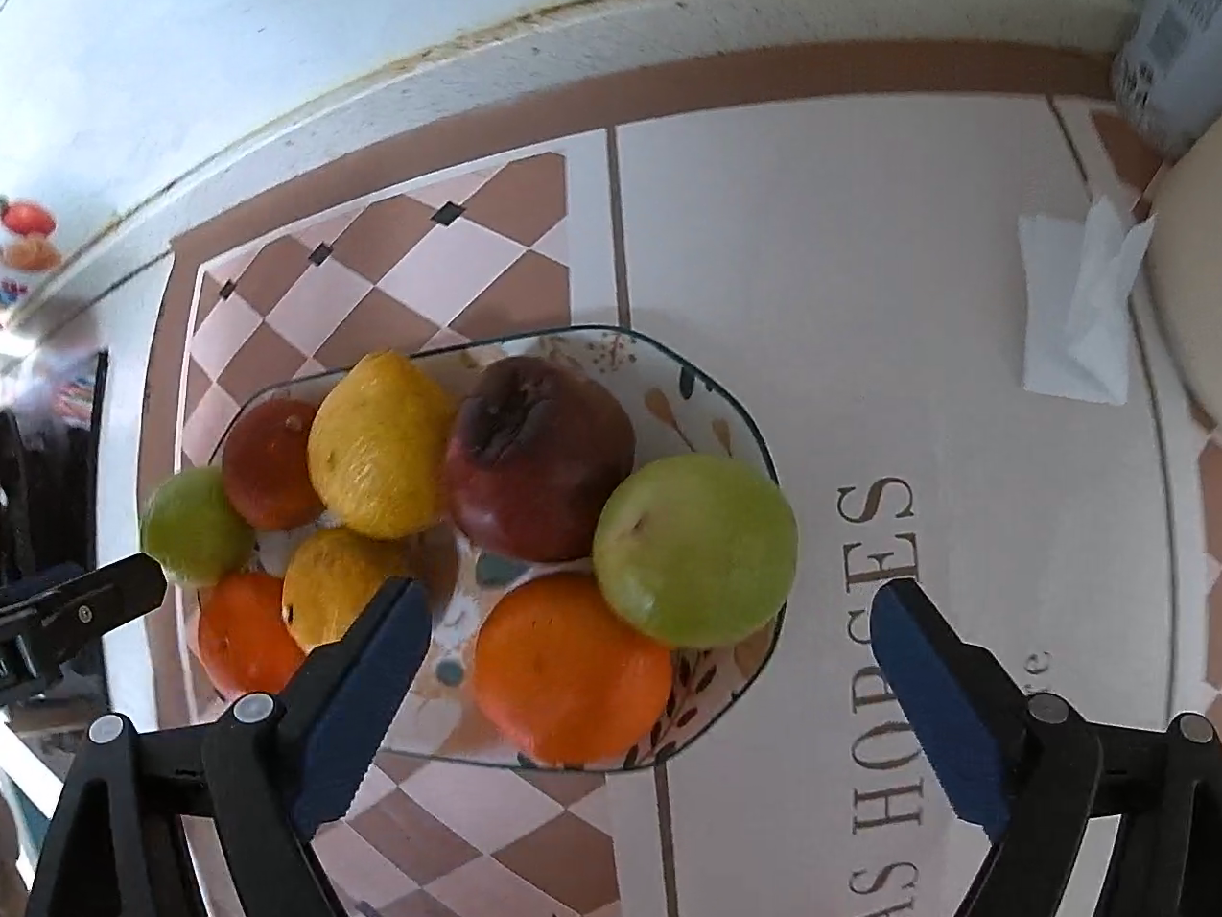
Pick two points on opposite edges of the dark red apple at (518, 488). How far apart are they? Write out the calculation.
True size ≈ 6.1 cm
Edges: (486, 552), (579, 373)
Apparent size = √((579 − 486)² + (552 − 373)²) = 202 px
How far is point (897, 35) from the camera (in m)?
0.234
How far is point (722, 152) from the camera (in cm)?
24.3
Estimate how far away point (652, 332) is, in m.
0.233
